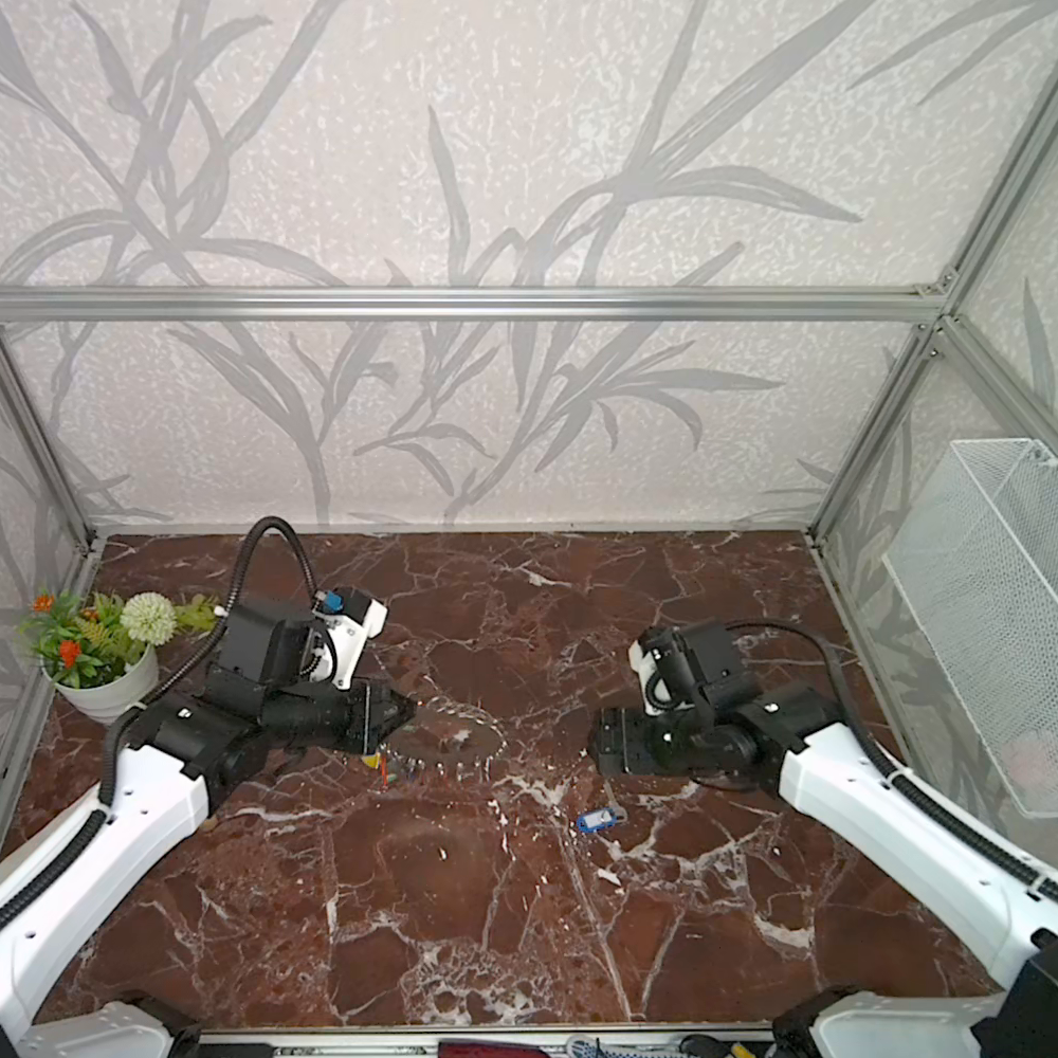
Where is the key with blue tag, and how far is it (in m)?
(604, 818), 0.926 m
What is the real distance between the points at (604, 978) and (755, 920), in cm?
18.5
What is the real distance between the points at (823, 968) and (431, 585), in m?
0.680
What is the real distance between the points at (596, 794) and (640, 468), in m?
0.526
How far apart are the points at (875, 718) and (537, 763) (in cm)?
45.9
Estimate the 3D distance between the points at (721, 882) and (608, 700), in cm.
26.1
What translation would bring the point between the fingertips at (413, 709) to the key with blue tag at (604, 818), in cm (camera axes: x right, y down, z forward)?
22.6, 15.2, 15.7
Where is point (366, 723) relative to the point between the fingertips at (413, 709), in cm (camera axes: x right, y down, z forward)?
-3.9, -0.3, -10.2
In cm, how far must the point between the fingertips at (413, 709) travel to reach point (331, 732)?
11.8
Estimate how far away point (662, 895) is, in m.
0.876
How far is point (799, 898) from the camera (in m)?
0.877
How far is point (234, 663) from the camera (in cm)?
60.1
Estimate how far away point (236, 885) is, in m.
0.882
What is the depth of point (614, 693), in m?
1.055
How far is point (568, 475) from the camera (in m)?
1.217
